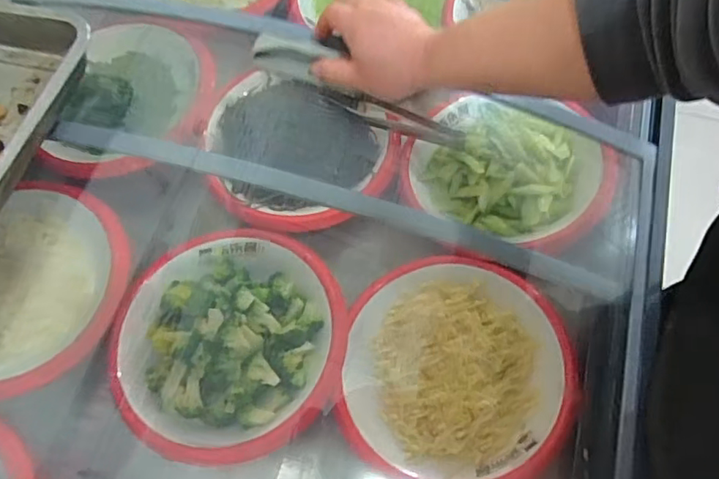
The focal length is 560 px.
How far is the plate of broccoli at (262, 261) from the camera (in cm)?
71.3
